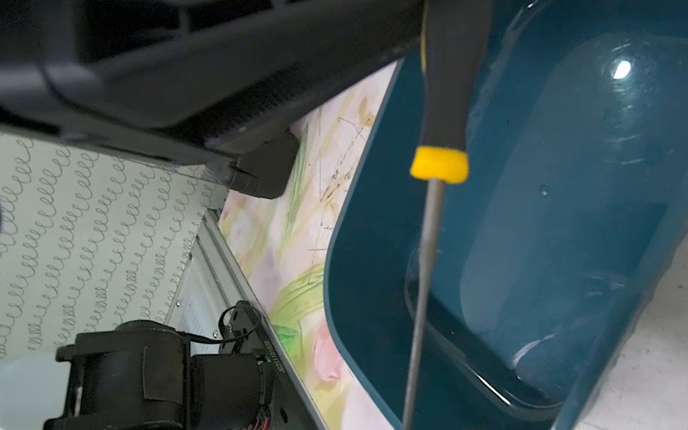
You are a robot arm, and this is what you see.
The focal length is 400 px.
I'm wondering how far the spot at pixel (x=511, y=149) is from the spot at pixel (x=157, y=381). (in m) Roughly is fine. Around 0.30 m
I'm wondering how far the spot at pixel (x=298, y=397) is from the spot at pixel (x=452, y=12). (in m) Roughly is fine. Around 0.34 m
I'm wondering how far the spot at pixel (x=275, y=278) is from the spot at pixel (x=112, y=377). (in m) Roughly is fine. Around 0.16 m
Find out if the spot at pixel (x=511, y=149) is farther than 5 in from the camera Yes
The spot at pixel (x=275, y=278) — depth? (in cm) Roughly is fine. Around 44 cm
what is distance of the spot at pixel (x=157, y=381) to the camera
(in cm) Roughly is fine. Around 33 cm
